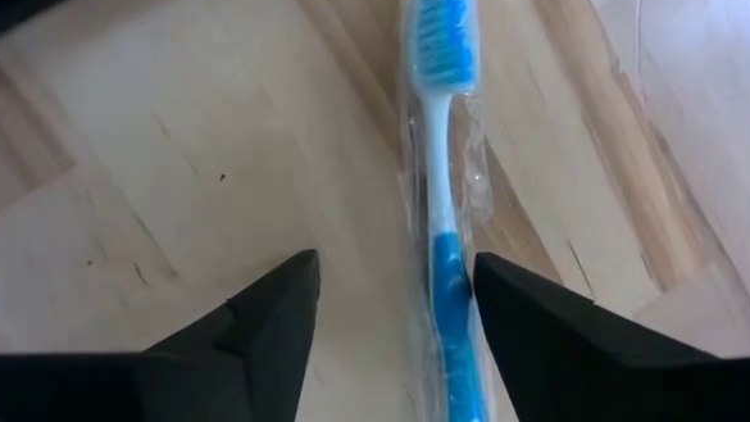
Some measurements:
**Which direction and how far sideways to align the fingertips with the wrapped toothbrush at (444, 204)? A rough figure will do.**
0.01 metres right.

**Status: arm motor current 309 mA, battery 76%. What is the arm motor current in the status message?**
The arm motor current is 309 mA.

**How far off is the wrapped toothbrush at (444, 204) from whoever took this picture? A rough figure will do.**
Around 0.11 metres.

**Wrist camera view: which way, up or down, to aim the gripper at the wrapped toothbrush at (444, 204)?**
Up.

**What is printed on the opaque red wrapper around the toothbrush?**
The wrapper isn't opaque red; it is clear, see-through plastic.

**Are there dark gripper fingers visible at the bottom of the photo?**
Yes, two dark gripper fingers are visible at the bottom.

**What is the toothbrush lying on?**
The toothbrush is lying on a wooden surface.

